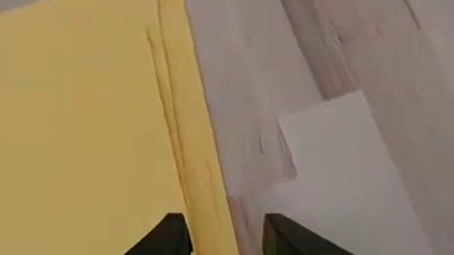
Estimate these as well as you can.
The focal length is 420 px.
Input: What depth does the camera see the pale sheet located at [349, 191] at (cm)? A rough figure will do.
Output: Around 20 centimeters.
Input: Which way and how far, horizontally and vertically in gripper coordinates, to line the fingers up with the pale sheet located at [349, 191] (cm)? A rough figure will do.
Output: 7 centimeters right and 3 centimeters down.
